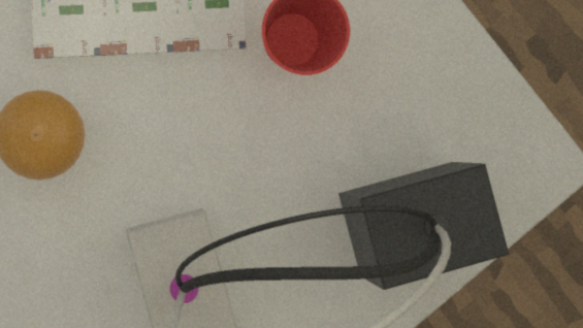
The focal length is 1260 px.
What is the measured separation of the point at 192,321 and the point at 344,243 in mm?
167

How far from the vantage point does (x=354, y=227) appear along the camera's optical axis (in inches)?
44.42

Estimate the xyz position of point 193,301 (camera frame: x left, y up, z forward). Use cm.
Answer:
(8.6, -12.0, 109.8)

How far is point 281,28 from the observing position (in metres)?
1.158

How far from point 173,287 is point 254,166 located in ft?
0.469

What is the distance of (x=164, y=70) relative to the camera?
1.149 m

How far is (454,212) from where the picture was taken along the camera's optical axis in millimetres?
1067

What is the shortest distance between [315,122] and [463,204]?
17.4cm

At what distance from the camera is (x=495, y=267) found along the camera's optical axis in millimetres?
2029

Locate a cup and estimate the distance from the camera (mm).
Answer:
(305, 30), 1161 mm

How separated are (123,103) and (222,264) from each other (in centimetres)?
17.4

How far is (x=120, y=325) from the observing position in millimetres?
1148

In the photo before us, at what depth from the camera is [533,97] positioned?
46.96 inches

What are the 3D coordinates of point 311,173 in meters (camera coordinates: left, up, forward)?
(-0.018, -0.009, 1.167)

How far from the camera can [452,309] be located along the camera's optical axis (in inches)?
79.58
